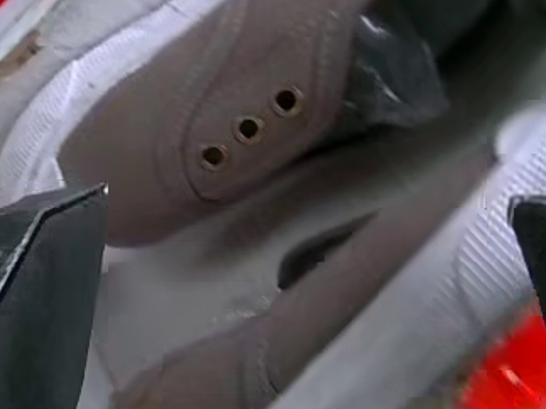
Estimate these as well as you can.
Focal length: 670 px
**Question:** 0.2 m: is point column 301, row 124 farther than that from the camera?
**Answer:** nope

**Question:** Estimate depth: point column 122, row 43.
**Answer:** The camera is 0.176 m from point column 122, row 43.

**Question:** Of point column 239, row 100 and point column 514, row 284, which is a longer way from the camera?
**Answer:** Point column 239, row 100 is the more distant one.

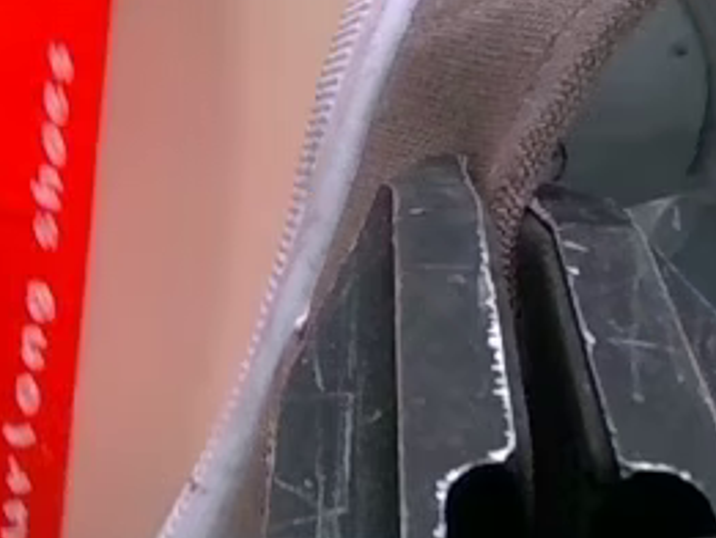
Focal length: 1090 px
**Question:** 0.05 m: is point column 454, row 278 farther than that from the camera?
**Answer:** yep

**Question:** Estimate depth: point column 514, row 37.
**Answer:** The camera is 0.096 m from point column 514, row 37.

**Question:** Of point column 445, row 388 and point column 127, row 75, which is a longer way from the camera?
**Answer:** Point column 127, row 75 is the more distant one.

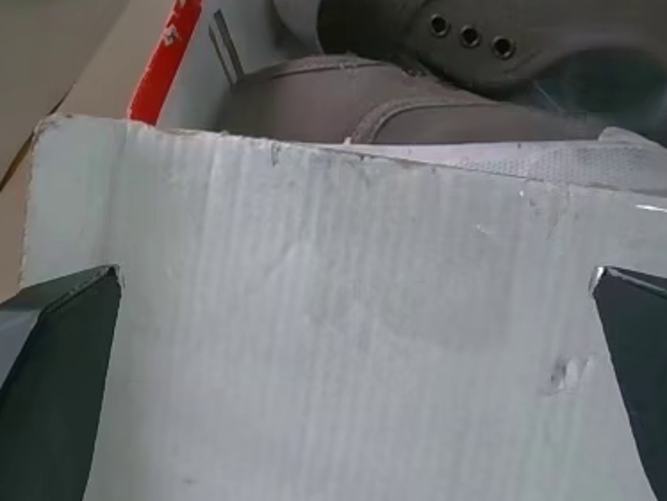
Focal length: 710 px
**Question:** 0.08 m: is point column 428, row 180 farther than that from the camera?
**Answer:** yep

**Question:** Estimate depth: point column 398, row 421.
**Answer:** The camera is 0.161 m from point column 398, row 421.

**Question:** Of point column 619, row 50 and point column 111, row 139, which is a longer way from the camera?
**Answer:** Point column 619, row 50 is the more distant one.

